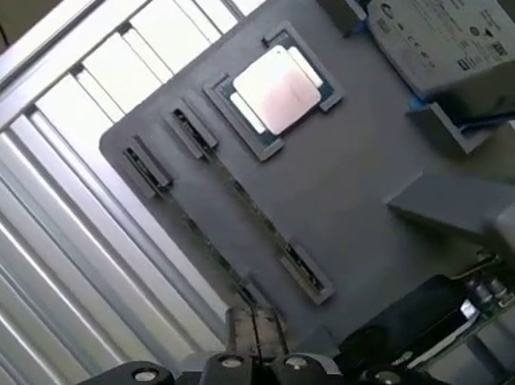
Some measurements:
I need the width of the processor chip seen at (276, 88).
Answer: about 0.048 m
What's the depth of the processor chip seen at (276, 88) in this frame?
Answer: about 0.309 m
